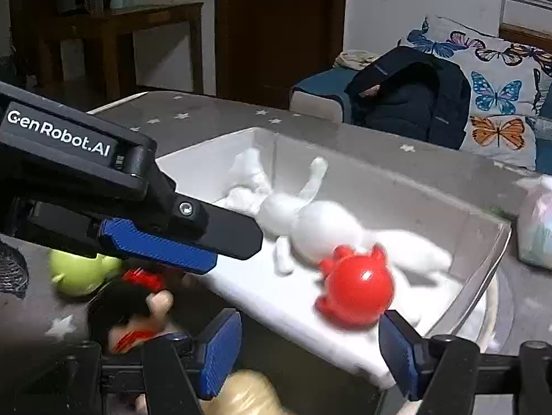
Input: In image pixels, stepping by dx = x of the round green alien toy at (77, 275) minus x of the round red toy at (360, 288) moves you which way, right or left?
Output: left
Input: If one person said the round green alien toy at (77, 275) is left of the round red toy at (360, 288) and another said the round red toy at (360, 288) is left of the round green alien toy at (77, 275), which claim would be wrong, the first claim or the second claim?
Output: the second claim
